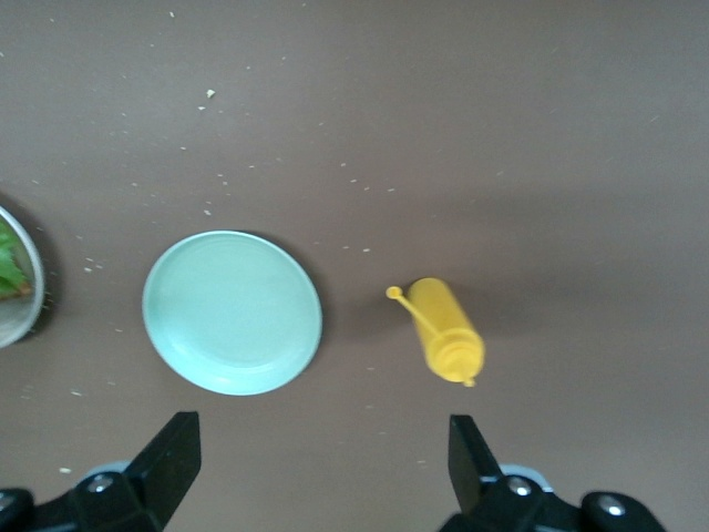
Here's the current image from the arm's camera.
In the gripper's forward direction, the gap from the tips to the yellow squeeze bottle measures 18 cm.
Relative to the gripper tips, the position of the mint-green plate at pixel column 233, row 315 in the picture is higher.
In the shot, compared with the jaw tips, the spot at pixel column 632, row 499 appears lower.
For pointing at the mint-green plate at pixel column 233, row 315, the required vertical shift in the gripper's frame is down.
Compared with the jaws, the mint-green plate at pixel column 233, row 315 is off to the left.
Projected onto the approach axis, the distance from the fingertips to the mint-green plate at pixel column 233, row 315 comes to 33 cm.
